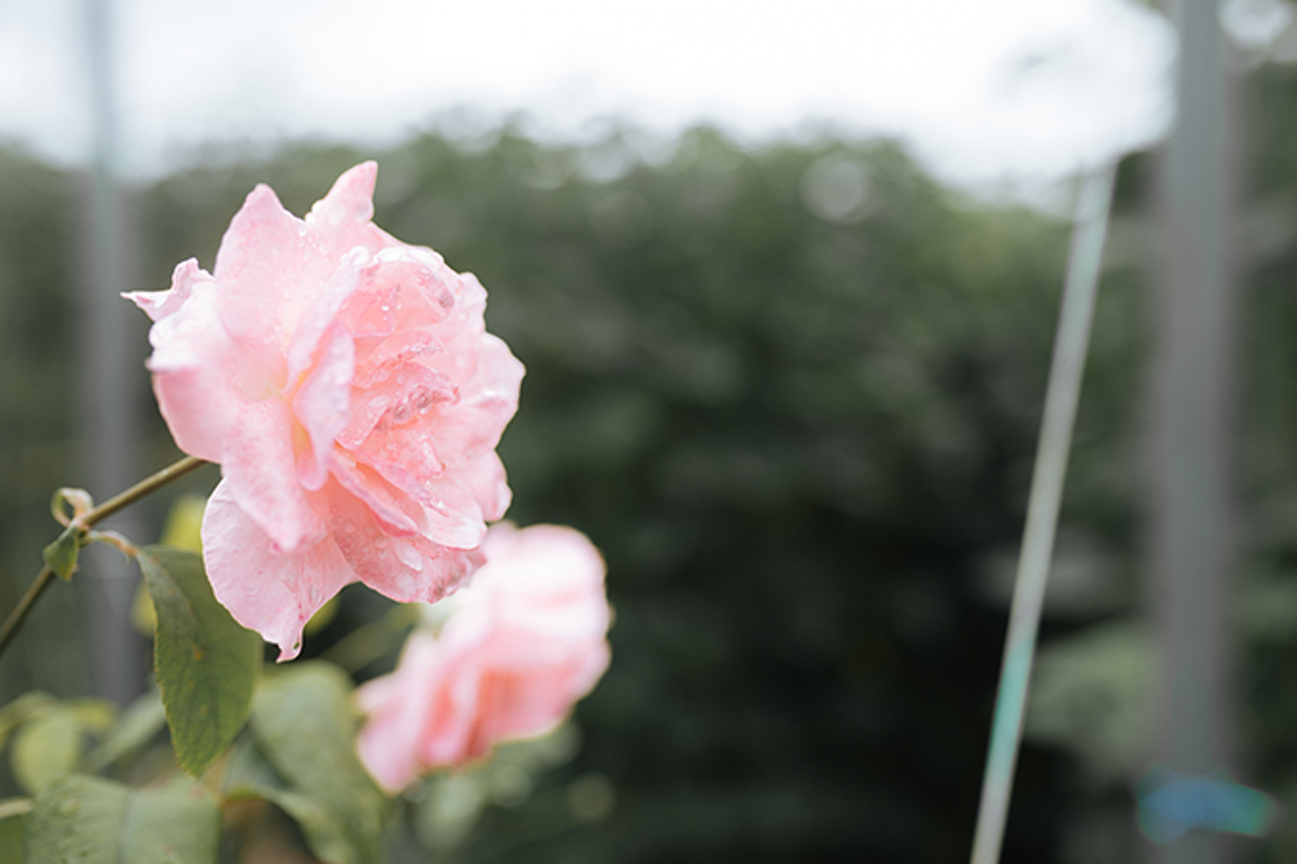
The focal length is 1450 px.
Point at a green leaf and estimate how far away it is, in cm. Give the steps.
Location: (199, 658)
Endpoints: (176, 550), (218, 754)
Span in pixels = √((218 − 176)² + (754 − 550)²) = 208 px
Actual span ≈ 4.6 cm
Depth = focal length × actual span / span in pixels = 1450 × 4.6 / 208 = 32.1 cm
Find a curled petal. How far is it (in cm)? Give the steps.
Location: (267, 575)
Endpoints: (203, 515), (313, 613)
Span in pixels = √((313 − 203)² + (613 − 515)²) = 147 px
Actual span ≈ 2.7 cm
Depth = focal length × actual span / span in pixels = 1450 × 2.7 / 147 = 26.6 cm
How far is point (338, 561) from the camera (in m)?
0.284
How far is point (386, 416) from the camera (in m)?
0.292
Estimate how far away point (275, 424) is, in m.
0.275
